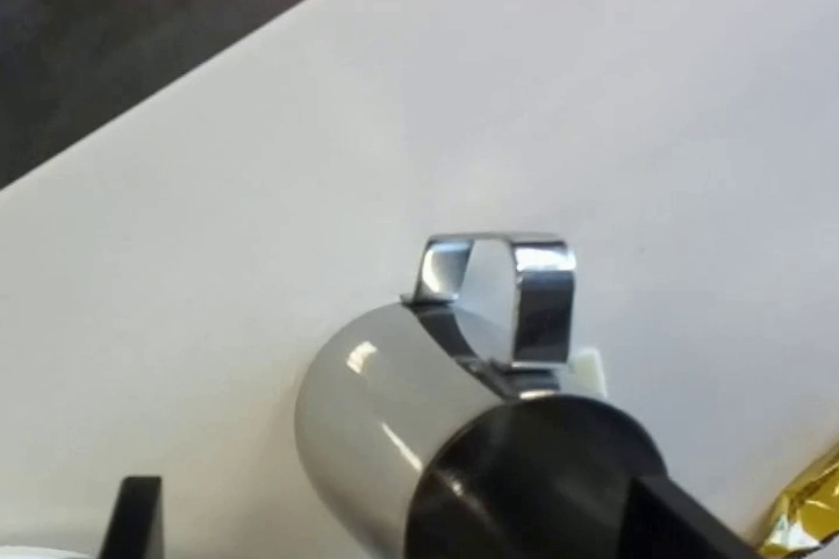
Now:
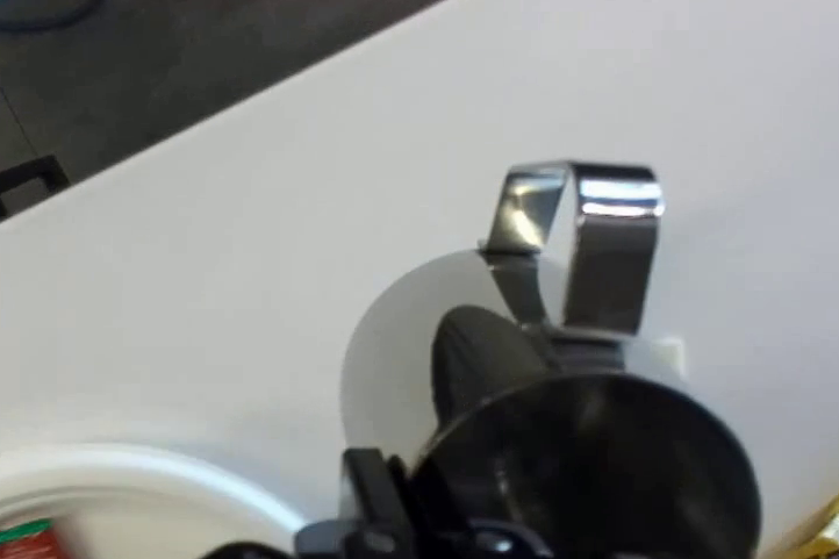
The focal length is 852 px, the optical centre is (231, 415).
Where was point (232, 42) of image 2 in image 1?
[110, 84]
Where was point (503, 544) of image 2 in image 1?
on the gripper
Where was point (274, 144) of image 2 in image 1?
[121, 184]
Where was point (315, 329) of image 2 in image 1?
[196, 385]
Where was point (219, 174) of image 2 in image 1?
[62, 224]
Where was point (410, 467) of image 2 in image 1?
on the gripper
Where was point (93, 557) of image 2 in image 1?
out of view
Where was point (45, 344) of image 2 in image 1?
out of view
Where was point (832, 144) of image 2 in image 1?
[721, 126]
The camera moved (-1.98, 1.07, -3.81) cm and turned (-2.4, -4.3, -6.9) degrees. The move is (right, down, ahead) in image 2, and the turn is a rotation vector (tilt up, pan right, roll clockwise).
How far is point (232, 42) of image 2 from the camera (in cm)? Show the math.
Match in image 1: (110, 84)
Lens distortion: small
Without the rotation = (110, 84) rotated by (2.4, 4.3, 6.9) degrees = (216, 36)
Disparity in x = 216 - 232 = -16 px
Pixels from centre = 216 - 231 = -15 px
Depth = (focal length * move right - pixels from centre * move ahead) / disparity = (852 * (-1.98) - (-15) * (-3.81)) / (-16) = (-1686.96 - 57.15) / (-16) = -1744.11 / (-16) = 109.0 cm
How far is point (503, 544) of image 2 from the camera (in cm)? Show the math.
Match in image 1: it moves with the camera, so can't triangulate
Depth by eye: about 12.7 cm
